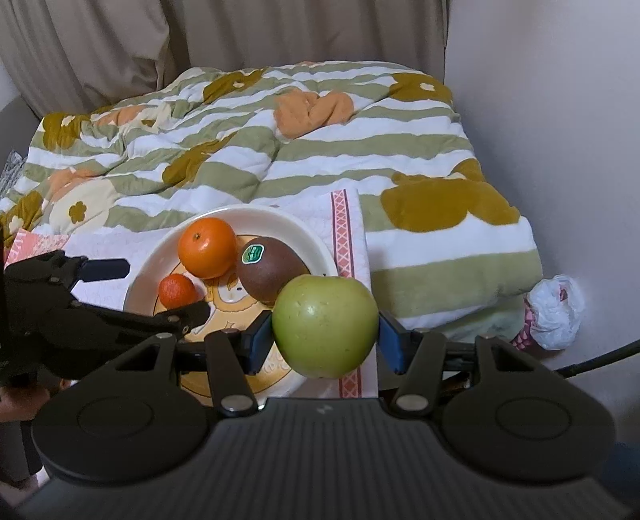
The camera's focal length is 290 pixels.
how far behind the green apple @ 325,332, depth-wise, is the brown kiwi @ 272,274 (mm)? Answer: 117 millimetres
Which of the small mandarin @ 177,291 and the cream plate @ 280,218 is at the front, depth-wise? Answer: the small mandarin
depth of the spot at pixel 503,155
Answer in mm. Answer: 721 millimetres
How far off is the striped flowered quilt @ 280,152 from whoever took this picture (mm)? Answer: 699 millimetres
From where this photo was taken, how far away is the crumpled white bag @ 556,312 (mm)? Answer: 465 millimetres
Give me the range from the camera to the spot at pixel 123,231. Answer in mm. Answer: 584 millimetres
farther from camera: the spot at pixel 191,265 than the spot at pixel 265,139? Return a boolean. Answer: false
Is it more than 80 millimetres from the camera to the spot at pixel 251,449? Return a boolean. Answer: false
